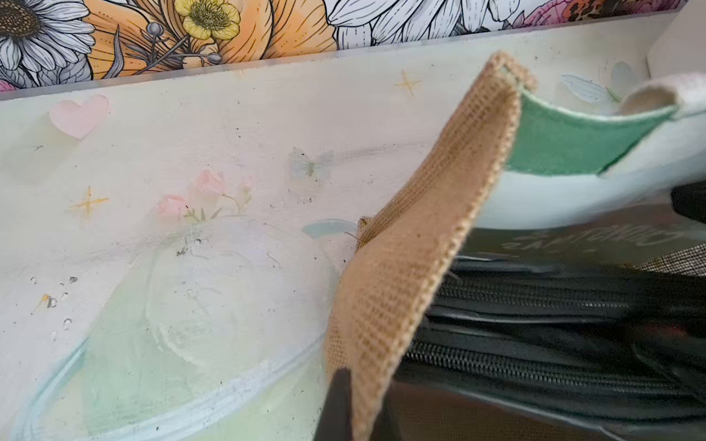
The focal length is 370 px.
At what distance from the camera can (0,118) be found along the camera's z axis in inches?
13.71

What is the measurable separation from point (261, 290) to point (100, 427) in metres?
0.13

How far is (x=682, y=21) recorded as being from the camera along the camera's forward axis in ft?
1.28

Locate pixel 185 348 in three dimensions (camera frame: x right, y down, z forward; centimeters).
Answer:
(-12.3, 8.7, 28.8)

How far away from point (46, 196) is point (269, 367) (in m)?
0.24

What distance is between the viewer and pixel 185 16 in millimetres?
361

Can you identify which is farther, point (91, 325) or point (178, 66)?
point (178, 66)

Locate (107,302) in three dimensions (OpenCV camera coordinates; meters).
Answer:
(-0.188, 0.057, 0.297)

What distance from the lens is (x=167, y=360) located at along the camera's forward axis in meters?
0.28

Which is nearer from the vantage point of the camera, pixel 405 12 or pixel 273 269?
pixel 273 269

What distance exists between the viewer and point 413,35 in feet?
1.46

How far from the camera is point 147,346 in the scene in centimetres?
28.7

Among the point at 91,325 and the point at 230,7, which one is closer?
the point at 91,325

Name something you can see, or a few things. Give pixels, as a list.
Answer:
- canvas bag [414, 262]

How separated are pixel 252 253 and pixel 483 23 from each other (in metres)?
0.39

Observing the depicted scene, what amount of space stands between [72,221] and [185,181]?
9.2cm

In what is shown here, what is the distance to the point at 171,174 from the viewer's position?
0.34 meters

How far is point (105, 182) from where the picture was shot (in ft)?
1.09
